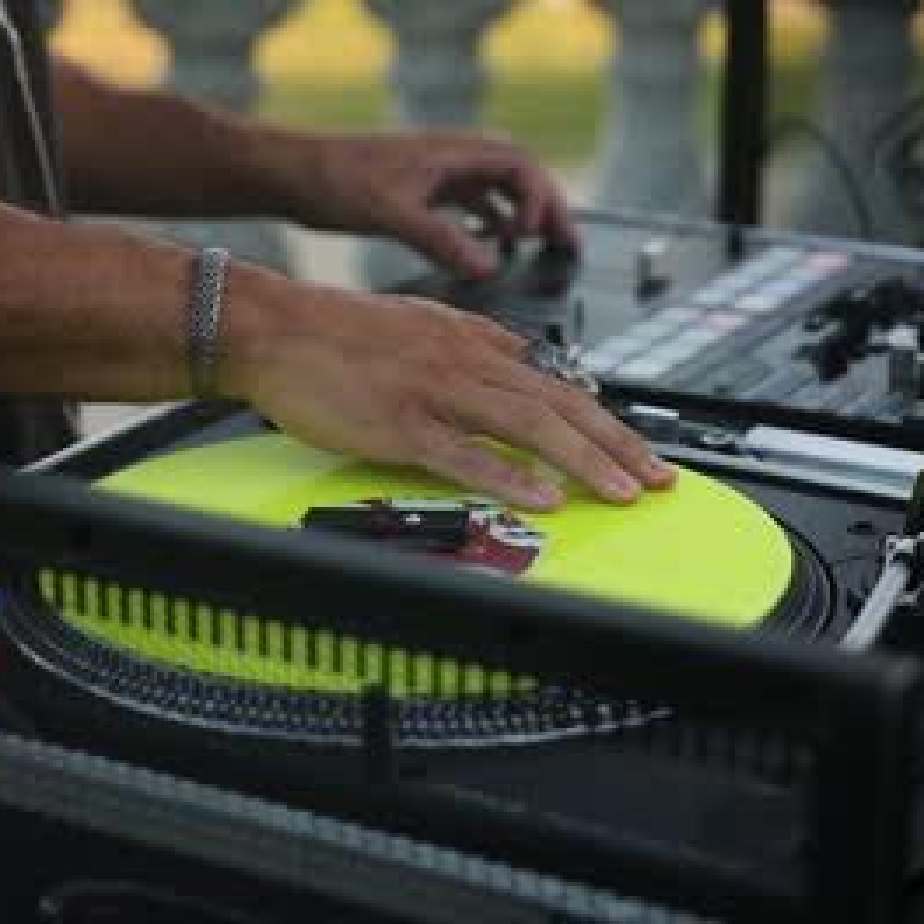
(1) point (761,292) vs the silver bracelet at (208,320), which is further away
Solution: point (761,292)
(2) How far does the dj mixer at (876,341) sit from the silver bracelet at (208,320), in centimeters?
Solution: 41 centimeters
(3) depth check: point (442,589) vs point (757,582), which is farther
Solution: point (757,582)
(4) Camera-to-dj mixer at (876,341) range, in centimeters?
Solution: 185 centimeters
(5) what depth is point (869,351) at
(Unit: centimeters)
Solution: 184 centimeters
